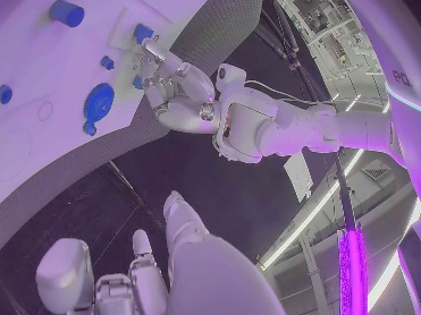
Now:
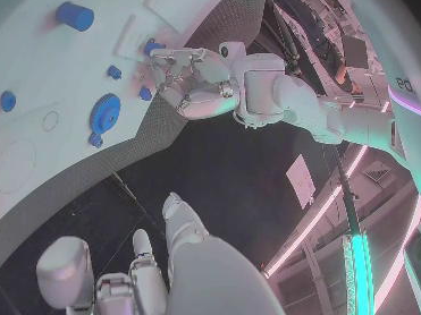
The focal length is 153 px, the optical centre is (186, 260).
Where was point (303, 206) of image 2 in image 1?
[300, 200]
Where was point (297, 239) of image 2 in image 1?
[294, 233]
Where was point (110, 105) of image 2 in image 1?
[103, 95]
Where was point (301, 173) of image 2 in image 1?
[299, 167]
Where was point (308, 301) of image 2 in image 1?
[303, 295]
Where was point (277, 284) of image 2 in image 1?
[273, 277]
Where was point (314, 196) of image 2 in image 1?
[312, 190]
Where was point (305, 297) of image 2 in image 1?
[301, 290]
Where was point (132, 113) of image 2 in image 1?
[126, 102]
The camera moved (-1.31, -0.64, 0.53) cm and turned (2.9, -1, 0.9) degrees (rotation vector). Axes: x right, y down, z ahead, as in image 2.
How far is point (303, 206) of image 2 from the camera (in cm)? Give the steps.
In image 1: (300, 200)
Lens distortion: too large to triangulate
Estimated depth ≈ 102.9 cm
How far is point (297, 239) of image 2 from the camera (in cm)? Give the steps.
In image 1: (294, 233)
Lens distortion: too large to triangulate
Estimated depth ≈ 211.9 cm
